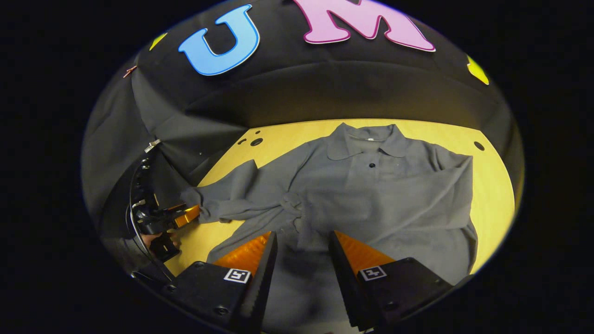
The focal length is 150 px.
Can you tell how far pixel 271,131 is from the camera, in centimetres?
It's 57.3 cm away.

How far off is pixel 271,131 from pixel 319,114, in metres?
Around 0.208 m, point to point.

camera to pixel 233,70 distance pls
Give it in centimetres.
Around 33.1 cm.

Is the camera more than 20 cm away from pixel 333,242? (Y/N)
N

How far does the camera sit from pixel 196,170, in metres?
About 0.662 m from the camera.

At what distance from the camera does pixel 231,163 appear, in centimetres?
Approximately 49.9 cm.

